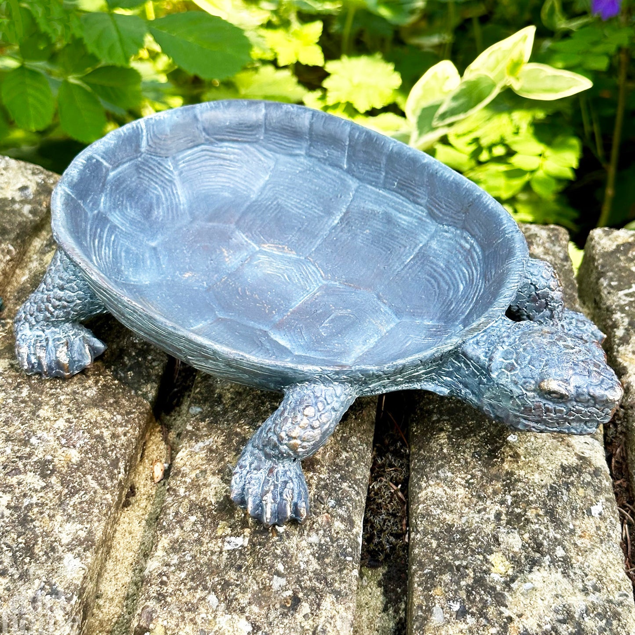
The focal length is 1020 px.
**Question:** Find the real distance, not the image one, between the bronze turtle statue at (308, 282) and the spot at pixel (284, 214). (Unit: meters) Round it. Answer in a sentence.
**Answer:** Taking depth into account, the bronze turtle statue at (308, 282) and the spot at pixel (284, 214) are 0.04m apart.

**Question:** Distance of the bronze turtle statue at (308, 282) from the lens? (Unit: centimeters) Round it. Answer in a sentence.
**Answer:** The distance between the lens and the bronze turtle statue at (308, 282) is 40cm.

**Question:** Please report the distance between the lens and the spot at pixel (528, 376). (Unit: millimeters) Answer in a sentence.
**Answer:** The spot at pixel (528, 376) lies at roughly 324mm from the camera.

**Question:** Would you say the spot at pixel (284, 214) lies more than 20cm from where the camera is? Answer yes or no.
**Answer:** yes

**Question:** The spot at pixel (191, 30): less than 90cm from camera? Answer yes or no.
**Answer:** yes

